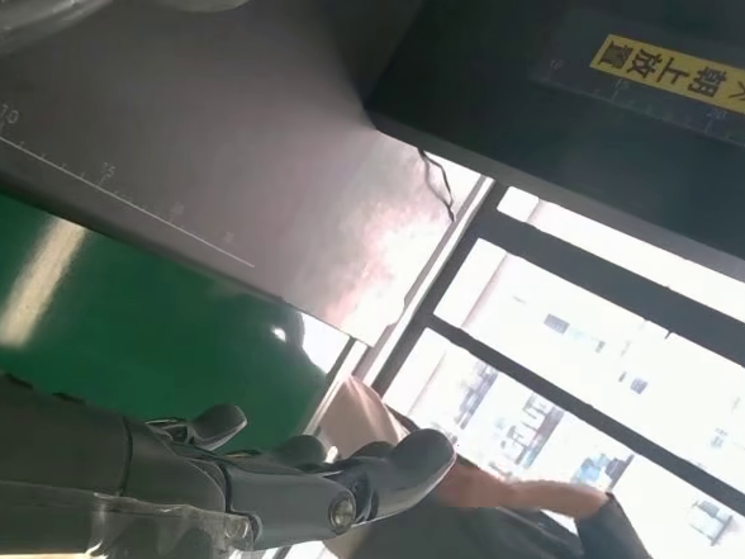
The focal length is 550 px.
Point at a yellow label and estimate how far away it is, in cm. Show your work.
Position in the image: (743, 91)
Opposite edges: (686, 96), (697, 57)
Size in pixels = sqrt((697 - 686)^2 + (96 - 57)^2) = 41 px
Actual size: about 2.0 cm
Distance from the camera = focal length * actual size / size in pixels = 550 * 2.0 / 41 = 26.8 cm
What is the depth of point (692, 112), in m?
0.268
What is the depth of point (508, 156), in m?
0.309
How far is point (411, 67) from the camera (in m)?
0.355
